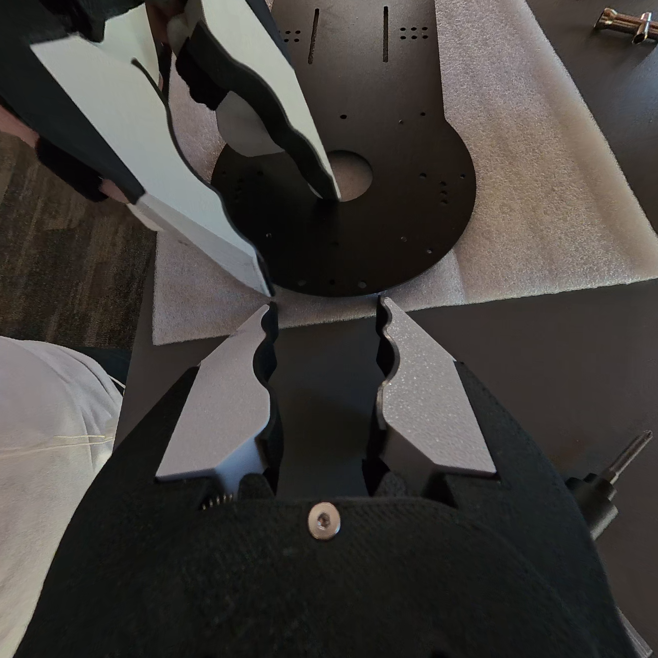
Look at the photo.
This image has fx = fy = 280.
the black-handled driver seen at x=598, y=491 or the metal T-shaped key seen at x=630, y=25 in front: The black-handled driver
depth margin the spot at x=9, y=144 over the spot at x=640, y=556: 158.6 cm
nearer item, the spot at x=564, y=403 vs the spot at x=116, y=254: The spot at x=564, y=403
the spot at x=55, y=138 z distance from camera: 7.9 cm
the spot at x=225, y=110 depth from viewpoint: 14.4 cm
